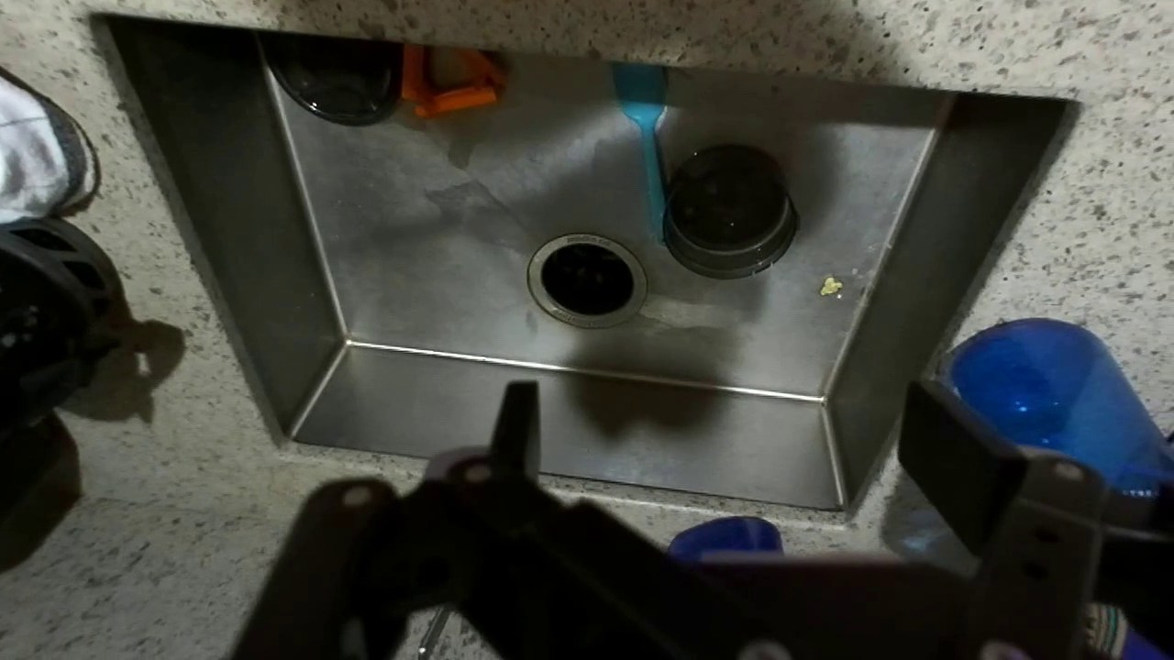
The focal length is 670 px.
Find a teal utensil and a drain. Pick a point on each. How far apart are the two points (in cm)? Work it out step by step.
Teal utensil: at (637, 79), depth ≈ 49.6 cm
Drain: at (584, 273), depth ≈ 63.9 cm
Gap in the image plane ≈ 13.7 cm
Depth gap = 63.9 - 49.6 = 14.3 cm
Straight-line distance = √(gap in the image plane² + depth gap²) = √(13.7² + 14.3²) = 19.8 cm
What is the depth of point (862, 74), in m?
0.332
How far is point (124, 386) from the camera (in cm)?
58.3
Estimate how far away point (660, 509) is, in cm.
60.6
